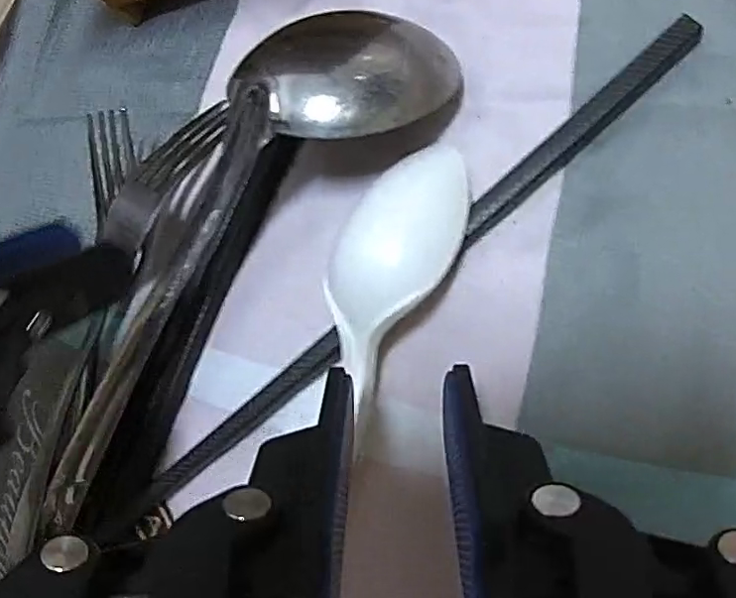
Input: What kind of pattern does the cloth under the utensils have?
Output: Broad blocks of colour
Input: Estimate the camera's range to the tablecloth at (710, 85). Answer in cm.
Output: roughly 13.0 cm
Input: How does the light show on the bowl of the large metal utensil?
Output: As a bright, glaring reflection
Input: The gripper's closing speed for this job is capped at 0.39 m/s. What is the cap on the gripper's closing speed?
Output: 0.39 m/s
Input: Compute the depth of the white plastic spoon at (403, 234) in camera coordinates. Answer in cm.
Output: roughly 14.3 cm
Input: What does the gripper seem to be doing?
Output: Picking up a white spoon
